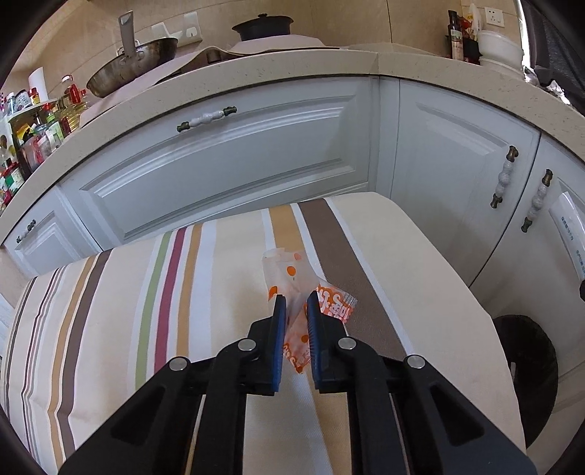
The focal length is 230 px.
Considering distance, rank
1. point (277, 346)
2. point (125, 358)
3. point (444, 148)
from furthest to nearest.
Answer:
point (444, 148), point (125, 358), point (277, 346)

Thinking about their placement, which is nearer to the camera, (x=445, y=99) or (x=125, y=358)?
(x=125, y=358)

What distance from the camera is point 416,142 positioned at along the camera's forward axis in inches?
16.45

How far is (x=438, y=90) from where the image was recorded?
28.7cm

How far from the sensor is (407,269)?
160 millimetres

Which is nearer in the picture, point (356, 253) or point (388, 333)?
point (388, 333)

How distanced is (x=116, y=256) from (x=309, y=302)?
259 mm

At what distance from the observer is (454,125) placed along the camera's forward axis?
0.300m

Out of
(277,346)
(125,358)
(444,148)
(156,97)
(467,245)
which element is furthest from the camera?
(467,245)

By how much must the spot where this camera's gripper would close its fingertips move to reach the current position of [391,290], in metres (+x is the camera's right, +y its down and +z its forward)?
(0.069, -0.002, 0.019)

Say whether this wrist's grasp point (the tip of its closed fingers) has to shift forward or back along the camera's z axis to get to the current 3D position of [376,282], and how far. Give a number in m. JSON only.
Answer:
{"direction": "forward", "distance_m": 0.025}

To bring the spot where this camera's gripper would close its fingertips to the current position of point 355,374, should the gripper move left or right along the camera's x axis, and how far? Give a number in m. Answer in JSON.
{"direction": "right", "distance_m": 0.019}

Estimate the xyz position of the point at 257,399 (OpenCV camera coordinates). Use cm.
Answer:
(-2.2, 8.9, 10.7)

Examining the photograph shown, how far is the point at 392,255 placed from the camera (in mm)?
172

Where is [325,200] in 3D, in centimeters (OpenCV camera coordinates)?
(3.2, -4.8, 23.6)

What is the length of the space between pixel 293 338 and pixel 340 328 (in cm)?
4.0

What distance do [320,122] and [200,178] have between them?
0.965 feet

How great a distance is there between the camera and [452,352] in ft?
0.350

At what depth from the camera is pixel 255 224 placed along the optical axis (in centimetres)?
22.1

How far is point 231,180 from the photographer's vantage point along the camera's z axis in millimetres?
469

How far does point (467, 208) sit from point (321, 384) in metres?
0.463

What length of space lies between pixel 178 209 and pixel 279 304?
0.450 metres

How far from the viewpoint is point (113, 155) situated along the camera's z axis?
0.313m

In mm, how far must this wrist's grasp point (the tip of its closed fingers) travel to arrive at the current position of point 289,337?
20

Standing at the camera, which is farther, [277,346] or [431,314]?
[431,314]

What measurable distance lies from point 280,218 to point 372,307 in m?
0.126

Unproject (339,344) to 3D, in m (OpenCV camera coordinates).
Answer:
(0.016, 0.036, 0.075)
